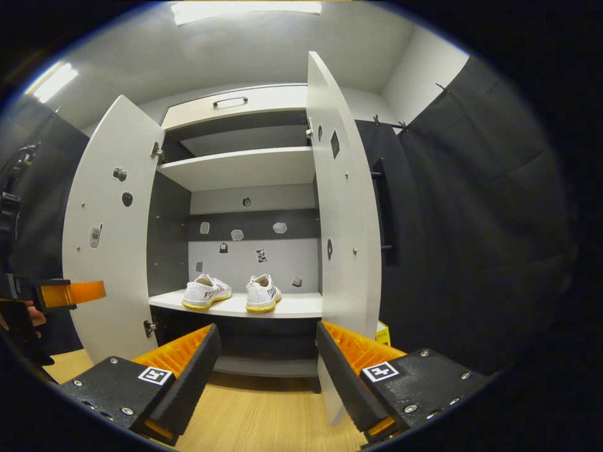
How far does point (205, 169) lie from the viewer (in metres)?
0.56

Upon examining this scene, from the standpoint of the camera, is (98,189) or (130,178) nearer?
(98,189)

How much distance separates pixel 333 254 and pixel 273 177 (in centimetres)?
46.7

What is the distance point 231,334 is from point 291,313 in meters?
0.37

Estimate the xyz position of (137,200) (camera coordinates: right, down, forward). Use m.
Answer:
(-0.423, -0.081, 0.395)

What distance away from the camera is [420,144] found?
907 millimetres

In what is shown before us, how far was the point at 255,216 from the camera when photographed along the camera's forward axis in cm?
77.7

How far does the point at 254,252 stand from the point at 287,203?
255 mm

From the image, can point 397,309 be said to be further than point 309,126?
Yes

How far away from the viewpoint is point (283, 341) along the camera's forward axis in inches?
23.34

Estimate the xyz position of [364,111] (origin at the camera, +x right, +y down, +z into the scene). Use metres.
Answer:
(0.690, -1.281, 1.643)

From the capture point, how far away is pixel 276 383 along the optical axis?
44.3 centimetres

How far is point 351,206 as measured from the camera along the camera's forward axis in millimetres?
238

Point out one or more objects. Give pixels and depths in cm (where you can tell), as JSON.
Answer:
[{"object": "wooden floor", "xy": [252, 414]}, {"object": "shoe cabinet", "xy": [239, 103], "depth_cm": 50.6}]

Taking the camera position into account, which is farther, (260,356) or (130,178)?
(260,356)

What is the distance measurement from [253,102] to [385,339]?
2.992 feet

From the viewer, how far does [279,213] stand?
2.569ft

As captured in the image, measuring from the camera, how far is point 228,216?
770mm
